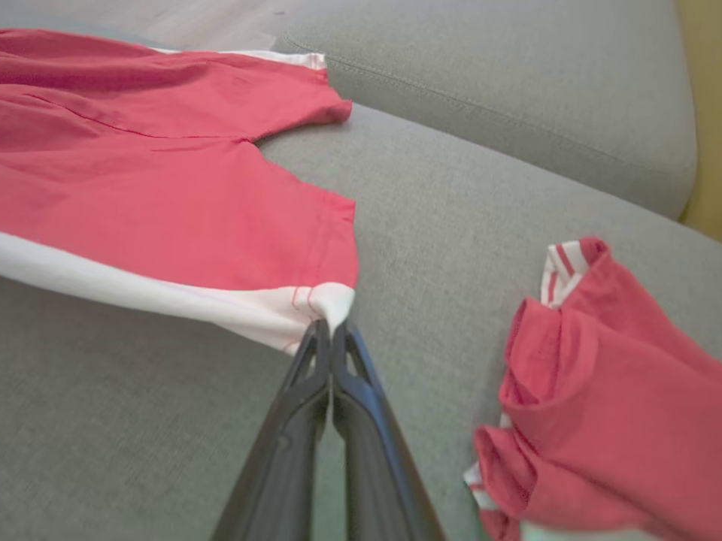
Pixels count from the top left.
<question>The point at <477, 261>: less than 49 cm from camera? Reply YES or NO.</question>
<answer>YES.</answer>
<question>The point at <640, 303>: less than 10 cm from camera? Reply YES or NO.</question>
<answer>NO.</answer>
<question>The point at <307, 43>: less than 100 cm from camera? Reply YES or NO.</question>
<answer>YES.</answer>
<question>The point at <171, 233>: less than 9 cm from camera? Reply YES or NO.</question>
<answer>NO.</answer>
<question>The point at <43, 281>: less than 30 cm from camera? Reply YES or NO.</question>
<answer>YES.</answer>
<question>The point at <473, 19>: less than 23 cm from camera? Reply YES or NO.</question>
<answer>NO.</answer>
